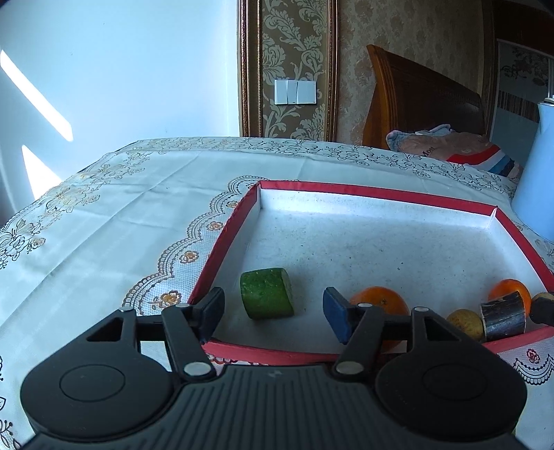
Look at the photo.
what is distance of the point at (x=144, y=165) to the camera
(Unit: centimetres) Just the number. 44.0
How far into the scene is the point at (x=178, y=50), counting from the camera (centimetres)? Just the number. 61.8
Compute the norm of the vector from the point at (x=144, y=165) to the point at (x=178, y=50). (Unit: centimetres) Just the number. 47.3
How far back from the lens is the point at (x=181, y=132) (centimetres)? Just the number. 76.8
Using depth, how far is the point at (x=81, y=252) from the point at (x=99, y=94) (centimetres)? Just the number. 65.3
